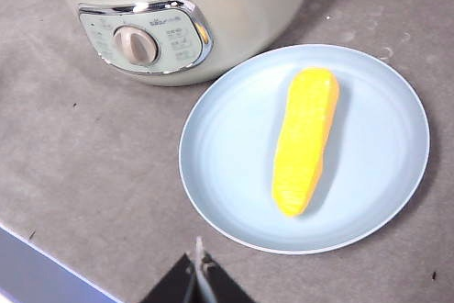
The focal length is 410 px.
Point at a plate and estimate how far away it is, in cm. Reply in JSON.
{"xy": [376, 153], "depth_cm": 33.9}
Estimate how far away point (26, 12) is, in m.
0.595
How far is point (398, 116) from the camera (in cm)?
34.3
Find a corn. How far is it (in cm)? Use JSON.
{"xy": [313, 95], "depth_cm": 33.9}
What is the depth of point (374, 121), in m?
0.353
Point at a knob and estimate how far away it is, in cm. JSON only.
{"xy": [133, 41], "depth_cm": 35.3}
